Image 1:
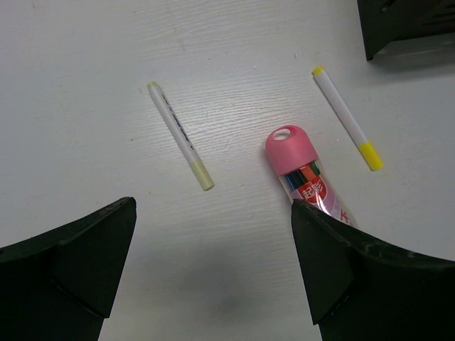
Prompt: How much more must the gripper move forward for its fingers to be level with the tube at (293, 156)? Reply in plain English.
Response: Something like 9.0 centimetres.

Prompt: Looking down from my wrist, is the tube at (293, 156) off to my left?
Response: No

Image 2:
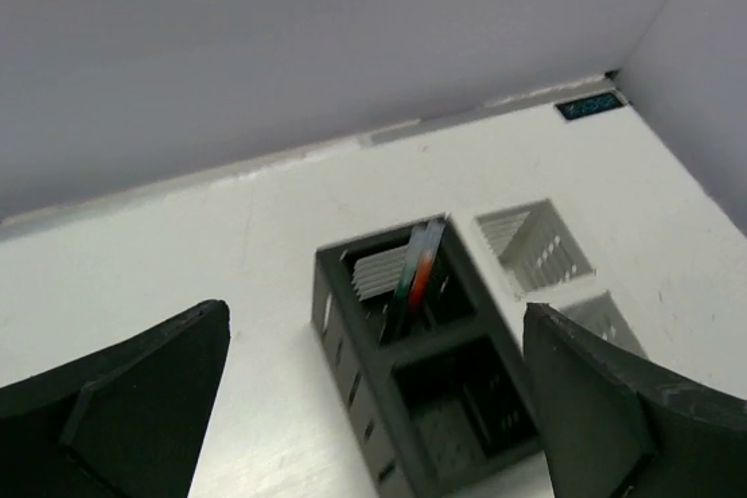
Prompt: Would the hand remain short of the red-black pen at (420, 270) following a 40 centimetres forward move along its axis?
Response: No

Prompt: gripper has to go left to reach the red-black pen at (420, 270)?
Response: No

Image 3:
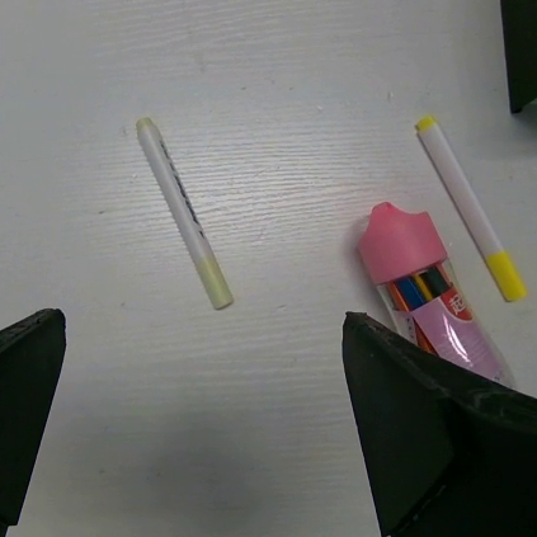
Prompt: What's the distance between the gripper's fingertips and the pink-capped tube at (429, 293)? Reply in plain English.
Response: Approximately 16.1 centimetres.

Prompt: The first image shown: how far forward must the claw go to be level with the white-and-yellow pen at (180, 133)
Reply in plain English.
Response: Estimated 12.9 centimetres.

